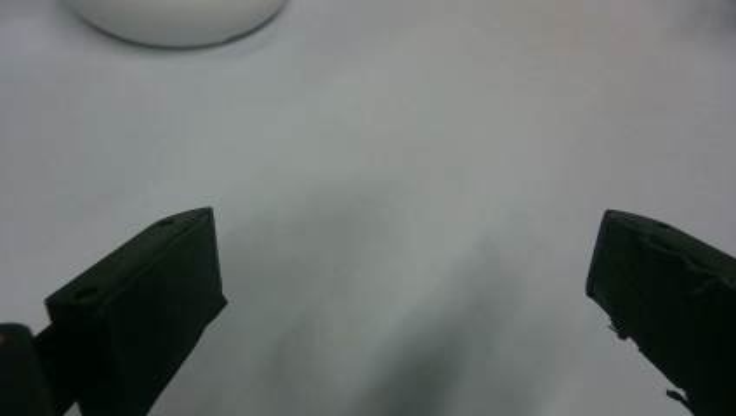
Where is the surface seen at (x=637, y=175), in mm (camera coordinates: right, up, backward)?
(131, 16, -181)

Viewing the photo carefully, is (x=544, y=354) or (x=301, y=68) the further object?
(x=301, y=68)

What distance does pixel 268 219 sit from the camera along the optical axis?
0.146 meters

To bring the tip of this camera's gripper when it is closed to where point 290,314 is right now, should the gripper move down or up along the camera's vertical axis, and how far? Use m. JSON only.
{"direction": "down", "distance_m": 0.029}

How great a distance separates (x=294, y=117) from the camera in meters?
0.175

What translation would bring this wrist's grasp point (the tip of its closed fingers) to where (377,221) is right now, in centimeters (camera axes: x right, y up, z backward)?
(-0.6, 0.2, -3.8)

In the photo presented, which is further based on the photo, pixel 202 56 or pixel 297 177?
pixel 202 56

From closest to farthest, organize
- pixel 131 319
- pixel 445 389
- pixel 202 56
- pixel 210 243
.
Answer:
pixel 131 319 < pixel 210 243 < pixel 445 389 < pixel 202 56

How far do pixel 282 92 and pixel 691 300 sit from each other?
168 millimetres

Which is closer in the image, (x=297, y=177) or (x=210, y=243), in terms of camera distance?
(x=210, y=243)

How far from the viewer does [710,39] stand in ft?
0.828

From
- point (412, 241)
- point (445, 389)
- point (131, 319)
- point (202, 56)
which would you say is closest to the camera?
point (131, 319)

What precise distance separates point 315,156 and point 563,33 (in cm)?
18.5

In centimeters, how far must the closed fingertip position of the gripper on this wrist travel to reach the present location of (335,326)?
4.2

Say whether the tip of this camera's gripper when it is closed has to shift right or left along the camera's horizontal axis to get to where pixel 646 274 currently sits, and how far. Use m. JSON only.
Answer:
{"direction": "right", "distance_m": 0.045}

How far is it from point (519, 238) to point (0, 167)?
0.207m

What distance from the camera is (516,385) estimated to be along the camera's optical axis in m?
0.126

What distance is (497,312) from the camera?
13.8cm

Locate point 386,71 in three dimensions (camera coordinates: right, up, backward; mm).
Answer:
(9, 72, -198)

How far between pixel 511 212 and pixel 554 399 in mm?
72

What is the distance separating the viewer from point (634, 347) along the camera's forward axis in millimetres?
137

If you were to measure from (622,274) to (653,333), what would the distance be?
1.2 cm

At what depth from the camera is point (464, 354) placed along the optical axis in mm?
129

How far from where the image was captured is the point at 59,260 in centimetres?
12.9

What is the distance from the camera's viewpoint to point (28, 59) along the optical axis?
0.174 m

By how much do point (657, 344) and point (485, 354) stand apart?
0.065 meters

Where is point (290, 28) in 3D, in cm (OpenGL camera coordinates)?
(-4.3, 10.0, -20.7)
